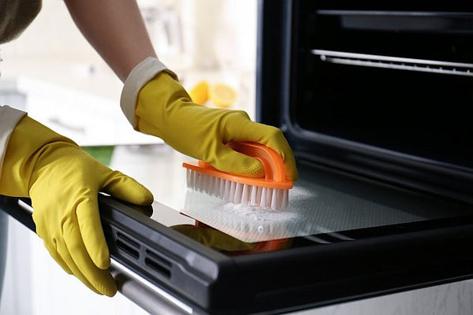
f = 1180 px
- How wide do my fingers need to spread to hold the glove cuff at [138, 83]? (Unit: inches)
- about 3.7 in
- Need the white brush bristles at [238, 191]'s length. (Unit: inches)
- about 5.1 in
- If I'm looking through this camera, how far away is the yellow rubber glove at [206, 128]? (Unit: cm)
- about 157.1 cm
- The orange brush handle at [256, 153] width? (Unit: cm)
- about 5.3 cm
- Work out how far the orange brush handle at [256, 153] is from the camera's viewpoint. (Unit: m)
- about 1.520 m
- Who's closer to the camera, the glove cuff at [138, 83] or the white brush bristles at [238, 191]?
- the white brush bristles
